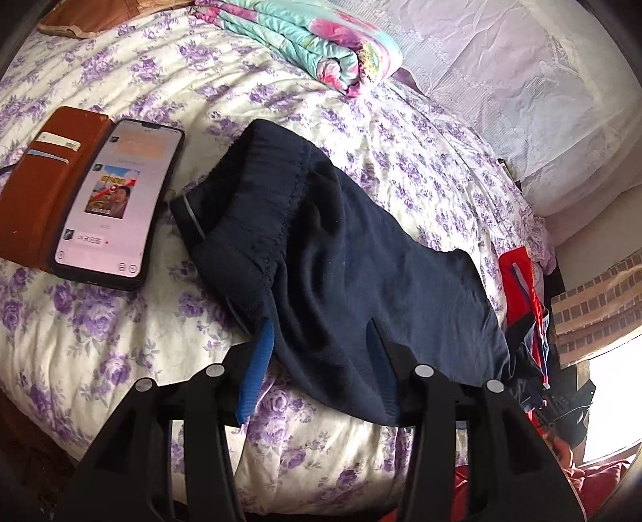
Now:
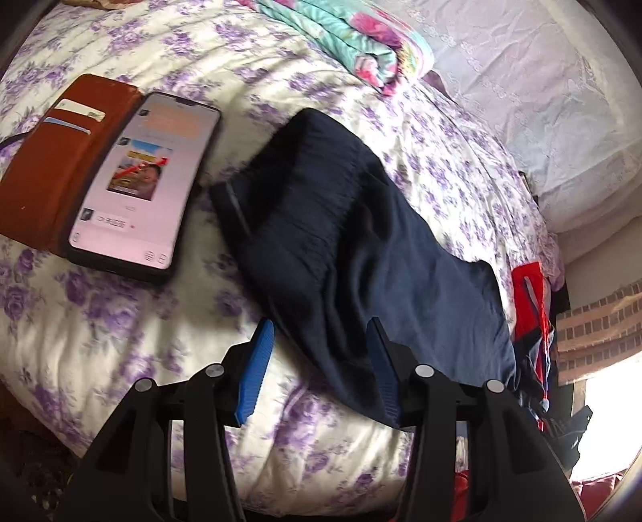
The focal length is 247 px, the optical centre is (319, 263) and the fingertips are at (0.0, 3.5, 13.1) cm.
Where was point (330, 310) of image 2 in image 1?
[284, 305]
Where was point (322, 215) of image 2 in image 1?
[271, 216]
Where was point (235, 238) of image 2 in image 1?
[191, 245]
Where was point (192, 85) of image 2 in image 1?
[157, 109]
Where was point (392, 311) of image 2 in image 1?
[356, 304]
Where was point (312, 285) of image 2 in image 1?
[264, 282]
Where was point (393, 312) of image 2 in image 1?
[358, 305]
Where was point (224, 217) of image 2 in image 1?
[183, 227]
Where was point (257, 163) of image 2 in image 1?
[213, 175]
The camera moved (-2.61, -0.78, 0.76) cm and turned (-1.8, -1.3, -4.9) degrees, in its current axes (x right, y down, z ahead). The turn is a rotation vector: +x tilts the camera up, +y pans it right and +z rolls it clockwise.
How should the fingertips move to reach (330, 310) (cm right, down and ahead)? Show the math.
Match in image 1: (284, 305)
Lens distortion: small
Corrected for the turn = (284, 305) rotated by (1.8, 1.3, 4.9) degrees = (287, 294)
Parallax in x = 287 - 330 = -43 px
Pixels from centre = 287 - 319 = -32 px
Depth = (focal length * move right - pixels from centre * move ahead) / parallax = (247 * (-2.61) - (-32) * 0.76) / (-43) = (-644.67 - (-24.32)) / (-43) = -620.35 / (-43) = 14.4 cm
Right of the camera = (x - centre x) * depth / focal length = (330 - 319) * 14.4 / 247 = 0.6 cm
Down from the camera = (y - centre y) * depth / focal length = (310 - 263) * 14.4 / 247 = 2.7 cm
From the fingertips = (right, down, depth) - fingertips = (0.6, 2.7, 14.4) - (0.0, 3.5, 13.1) = (0.6, -0.8, 1.3) cm
Would closing now pinch that exact spot? maybe
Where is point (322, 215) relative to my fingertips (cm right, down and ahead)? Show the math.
Match in image 1: (271, 216)
Lens distortion: small
Corrected for the turn = (271, 216) rotated by (1.8, 1.3, 4.9) degrees = (281, 204)
Parallax in x = 281 - 322 = -41 px
Pixels from centre = 281 - 319 = -38 px
Depth = (focal length * move right - pixels from centre * move ahead) / parallax = (247 * (-2.61) - (-38) * 0.76) / (-41) = (-644.67 - (-28.88)) / (-41) = -615.79 / (-41) = 15.0 cm
Right of the camera = (x - centre x) * depth / focal length = (322 - 319) * 15.0 / 247 = 0.2 cm
Down from the camera = (y - centre y) * depth / focal length = (215 - 263) * 15.0 / 247 = -2.9 cm
From the fingertips = (right, down, depth) - fingertips = (0.2, -2.9, 15.0) - (0.0, 3.5, 13.1) = (0.2, -6.4, 1.9) cm
Would closing now pinch that exact spot? no
